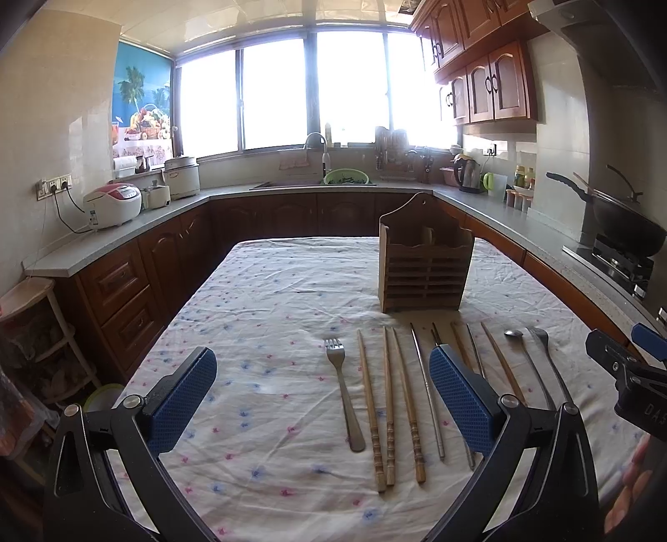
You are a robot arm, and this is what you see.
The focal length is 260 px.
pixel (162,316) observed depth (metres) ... 1.10
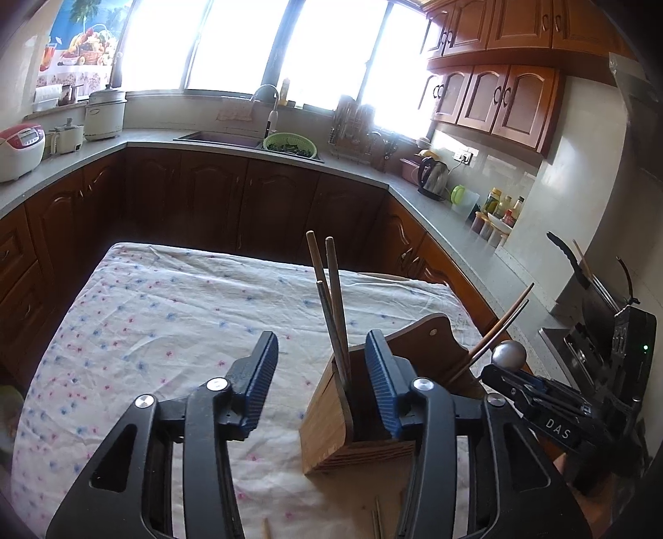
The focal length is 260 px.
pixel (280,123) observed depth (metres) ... 1.47
